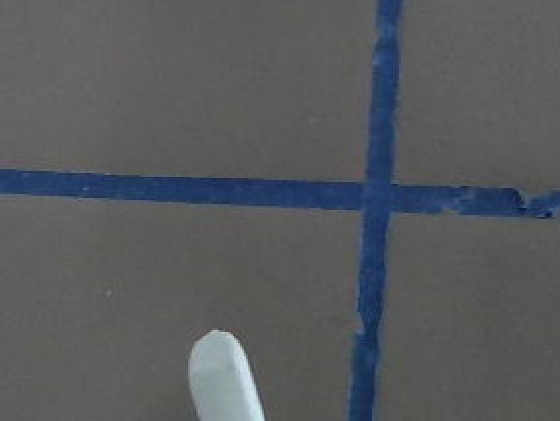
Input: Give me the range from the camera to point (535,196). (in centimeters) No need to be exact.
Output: Looks like 30 centimeters.
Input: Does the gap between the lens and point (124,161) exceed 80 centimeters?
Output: no
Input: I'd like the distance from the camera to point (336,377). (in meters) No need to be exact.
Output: It's 0.31 meters away.
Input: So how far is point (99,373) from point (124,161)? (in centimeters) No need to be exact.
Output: Best guess: 8 centimeters.
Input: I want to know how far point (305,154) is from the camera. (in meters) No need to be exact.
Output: 0.33 meters.
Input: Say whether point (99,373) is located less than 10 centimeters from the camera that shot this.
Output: no
